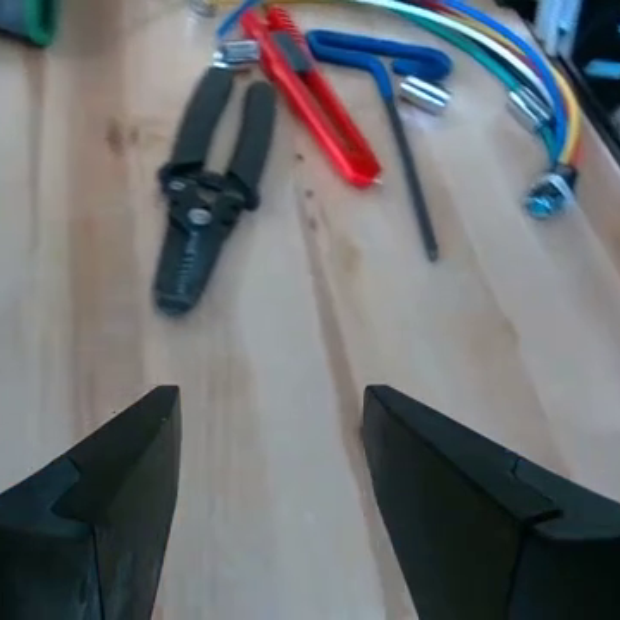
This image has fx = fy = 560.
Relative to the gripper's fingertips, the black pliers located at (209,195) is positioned 1 in left, 1 in up and 7 in forward.
